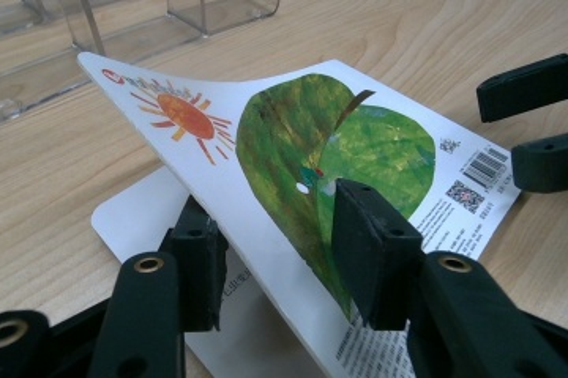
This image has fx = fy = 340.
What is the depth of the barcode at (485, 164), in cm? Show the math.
Real size ~ 1.6 cm
Endpoints: (474, 156), (499, 175)
Size in pixels = sqrt((499 - 474)**2 + (175 - 156)**2) = 31 px
Depth = focal length * real size / size in pixels = 340 * 1.6 / 31 = 17.5 cm
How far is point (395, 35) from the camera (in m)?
0.283
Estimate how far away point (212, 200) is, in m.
0.090
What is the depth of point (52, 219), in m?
0.160
